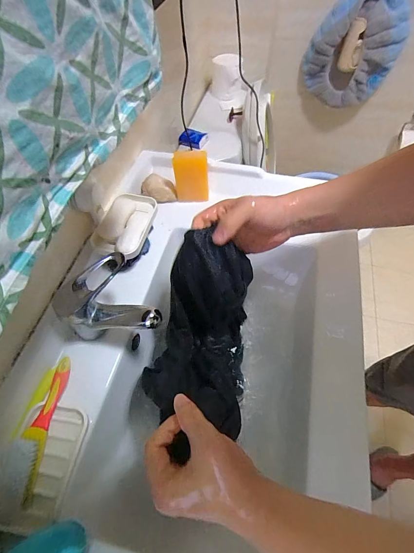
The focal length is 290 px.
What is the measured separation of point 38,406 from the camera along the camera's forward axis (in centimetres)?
38.7

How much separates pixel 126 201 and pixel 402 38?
3.838 feet

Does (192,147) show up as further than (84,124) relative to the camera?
Yes

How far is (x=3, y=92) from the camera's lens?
0.450ft

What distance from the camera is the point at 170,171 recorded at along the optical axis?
640mm

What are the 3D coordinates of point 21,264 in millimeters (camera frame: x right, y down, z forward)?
(-111, -7, 172)

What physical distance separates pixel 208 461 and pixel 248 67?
1305 millimetres

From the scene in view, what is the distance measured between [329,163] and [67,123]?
1.502m

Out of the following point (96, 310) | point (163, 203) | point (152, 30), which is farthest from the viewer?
point (163, 203)

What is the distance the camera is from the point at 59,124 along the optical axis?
173 millimetres

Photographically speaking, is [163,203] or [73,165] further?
[163,203]

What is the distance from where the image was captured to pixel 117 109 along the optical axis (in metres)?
0.233

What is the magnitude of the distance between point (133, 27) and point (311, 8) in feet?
4.000

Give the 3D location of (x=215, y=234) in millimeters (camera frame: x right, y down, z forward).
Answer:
(11, -52, 358)

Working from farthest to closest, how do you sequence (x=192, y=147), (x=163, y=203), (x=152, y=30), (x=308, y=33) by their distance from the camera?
(x=308, y=33) > (x=192, y=147) > (x=163, y=203) > (x=152, y=30)

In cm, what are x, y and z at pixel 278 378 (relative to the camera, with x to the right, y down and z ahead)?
(12.7, 17.9, 50.6)

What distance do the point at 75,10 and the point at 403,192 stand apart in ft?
1.210

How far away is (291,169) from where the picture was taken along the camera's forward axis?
146.9 cm

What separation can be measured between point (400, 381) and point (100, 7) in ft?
2.690

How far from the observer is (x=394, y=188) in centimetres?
35.0

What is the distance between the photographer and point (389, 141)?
129.9 cm

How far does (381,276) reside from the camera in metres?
1.456

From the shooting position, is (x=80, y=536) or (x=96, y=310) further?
(x=96, y=310)
